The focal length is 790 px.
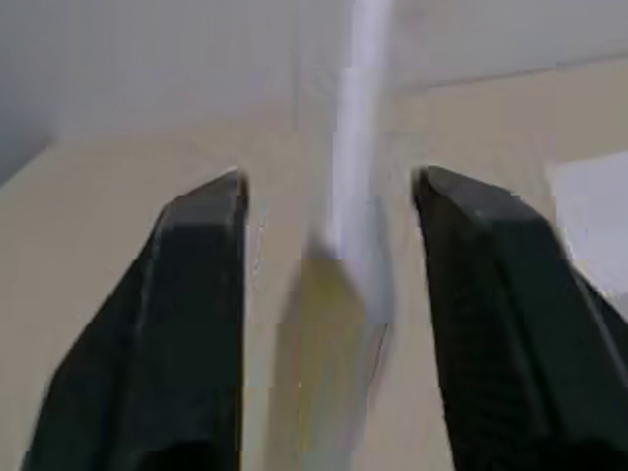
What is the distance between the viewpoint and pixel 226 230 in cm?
7.6

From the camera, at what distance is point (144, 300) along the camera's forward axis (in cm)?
6.9

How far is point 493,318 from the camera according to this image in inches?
2.71

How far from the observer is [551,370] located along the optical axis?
62mm

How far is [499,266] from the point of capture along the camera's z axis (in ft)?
0.231

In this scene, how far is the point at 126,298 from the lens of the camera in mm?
71

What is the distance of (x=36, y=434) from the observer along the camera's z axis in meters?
0.063

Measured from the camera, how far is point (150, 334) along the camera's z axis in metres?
0.065

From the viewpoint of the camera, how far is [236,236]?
0.076m
